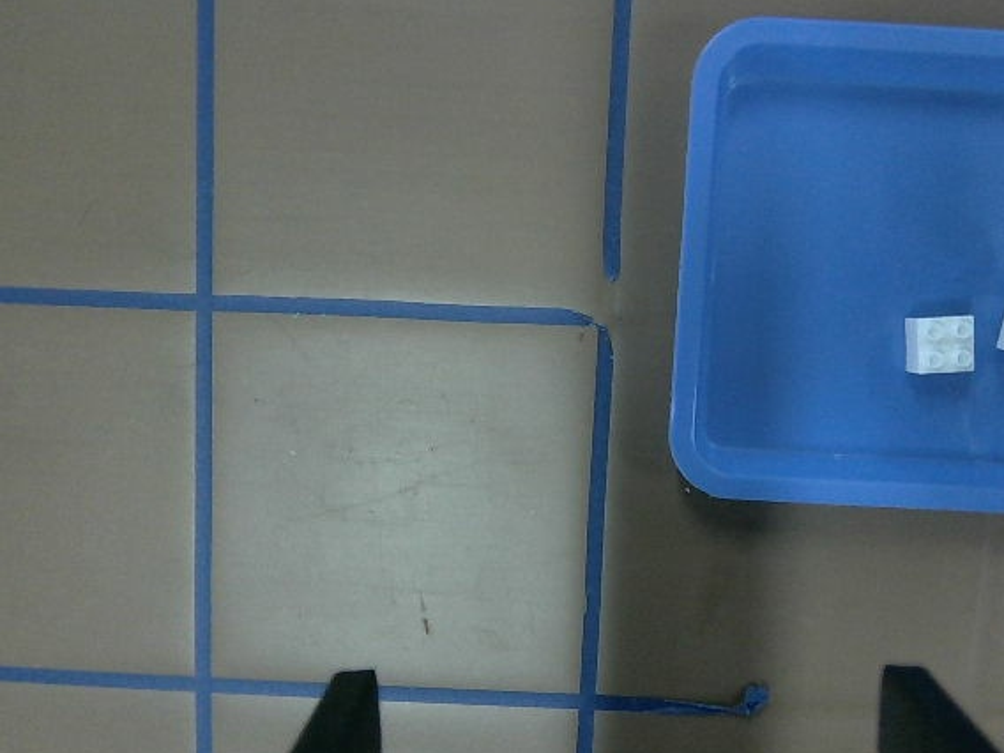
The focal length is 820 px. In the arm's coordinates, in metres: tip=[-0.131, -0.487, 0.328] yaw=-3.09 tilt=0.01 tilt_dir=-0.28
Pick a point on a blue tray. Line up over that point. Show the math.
Blue tray: pixel (886, 172)
Where the gripper would land: (597, 421)
Error right in the image: about 0.170 m
Error up in the image: about 0.145 m
Image right, in the arm's axes = (cos(yaw), sin(yaw)) = (cos(-3.09), sin(-3.09)) = (-0.999, -0.052)
Image up, in the arm's axes = (-sin(yaw), cos(yaw)) = (0.052, -0.999)
Move = error right * image right + error up * image up = 0.170 * (-0.999, -0.052) + 0.145 * (0.052, -0.999) = (-0.162, -0.154) m
Target = tip + move = (-0.131, -0.487) + (-0.162, -0.154) = (-0.293, -0.641) m
Distance to move = sqrt((-0.162)^2 + (-0.154)^2) = 0.224 m
Lined up already (within 0.02 m)? 0.224 >= 0.02, so no
